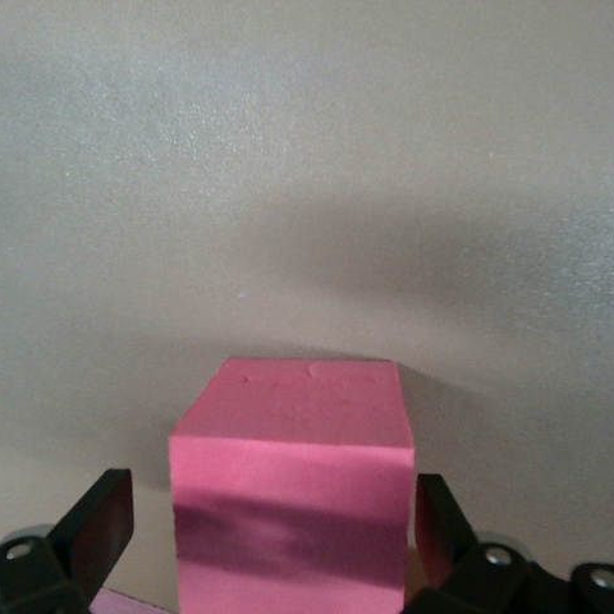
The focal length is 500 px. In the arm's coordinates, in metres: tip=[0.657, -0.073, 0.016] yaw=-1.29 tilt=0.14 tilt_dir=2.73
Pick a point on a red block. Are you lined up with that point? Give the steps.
Red block: pixel (292, 494)
Going straight down, the gripper lands at: (274, 499)
Gap right in the picture ~ 0.011 m
Gap up in the picture ~ 0.027 m
Picture right, in the arm's axes = (cos(yaw), sin(yaw)) = (cos(-1.29), sin(-1.29)) = (0.277, -0.961)
Picture up, in the arm's axes = (-sin(yaw), cos(yaw)) = (0.961, 0.277)
Move = gap right * picture right + gap up * picture up = 0.011 * (0.277, -0.961) + 0.027 * (0.961, 0.277) = (0.029, -0.003) m
New position = tip + move = (0.657, -0.073) + (0.029, -0.003) = (0.686, -0.076) m
Distance to move = sqrt(0.029**2 + (-0.003)**2) = 0.029 m
Lined up (within 0.02 m)? 0.029 >= 0.02, so no
